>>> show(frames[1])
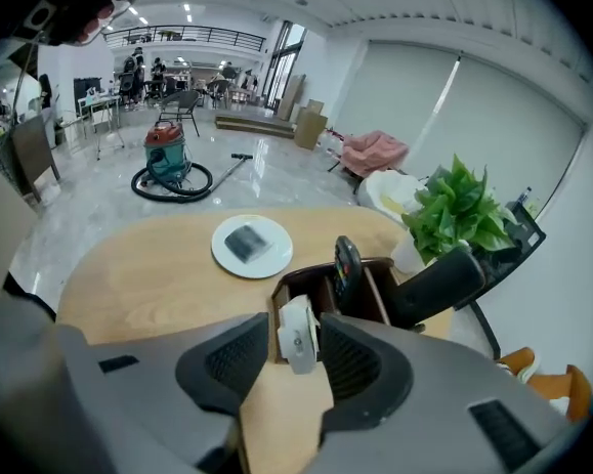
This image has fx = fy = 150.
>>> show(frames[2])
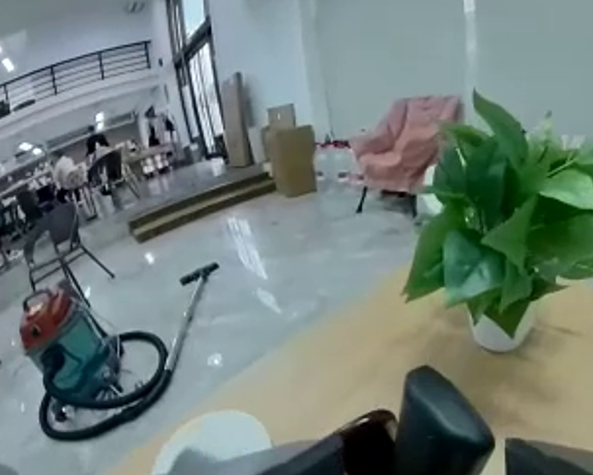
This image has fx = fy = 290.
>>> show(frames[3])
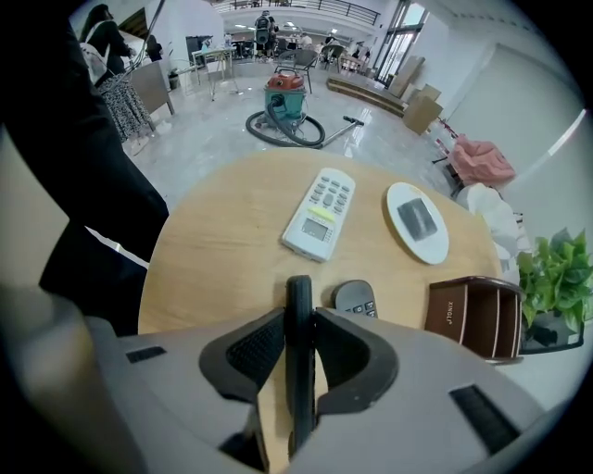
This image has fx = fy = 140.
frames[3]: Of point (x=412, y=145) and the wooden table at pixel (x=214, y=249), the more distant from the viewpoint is point (x=412, y=145).
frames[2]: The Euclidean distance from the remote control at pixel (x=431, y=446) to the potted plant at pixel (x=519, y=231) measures 14.4 centimetres.
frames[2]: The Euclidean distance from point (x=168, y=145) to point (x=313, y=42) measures 537.7 centimetres.
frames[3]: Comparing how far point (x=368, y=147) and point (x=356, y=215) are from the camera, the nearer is point (x=356, y=215).
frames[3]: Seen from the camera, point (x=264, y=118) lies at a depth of 91.2 centimetres.
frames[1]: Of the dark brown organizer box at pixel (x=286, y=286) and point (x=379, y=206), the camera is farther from point (x=379, y=206).
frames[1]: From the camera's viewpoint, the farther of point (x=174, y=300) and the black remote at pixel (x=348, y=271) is point (x=174, y=300).
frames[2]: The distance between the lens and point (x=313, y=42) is 307.0 centimetres.
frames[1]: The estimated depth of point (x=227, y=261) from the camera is 24.2 centimetres.
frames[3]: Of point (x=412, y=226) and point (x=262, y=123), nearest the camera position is point (x=412, y=226).
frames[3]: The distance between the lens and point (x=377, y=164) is 100.3 centimetres.
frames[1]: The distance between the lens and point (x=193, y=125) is 220.3 centimetres.
